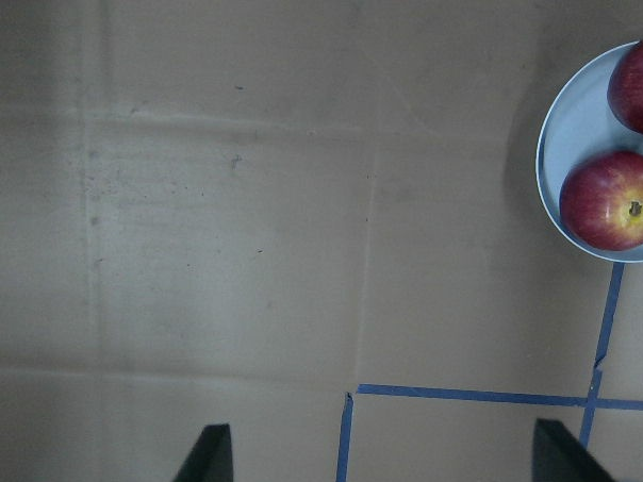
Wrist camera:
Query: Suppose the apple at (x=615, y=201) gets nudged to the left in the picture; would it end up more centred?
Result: yes
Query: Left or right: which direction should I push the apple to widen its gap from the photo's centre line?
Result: right
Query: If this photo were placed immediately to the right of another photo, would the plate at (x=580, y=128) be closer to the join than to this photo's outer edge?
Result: no
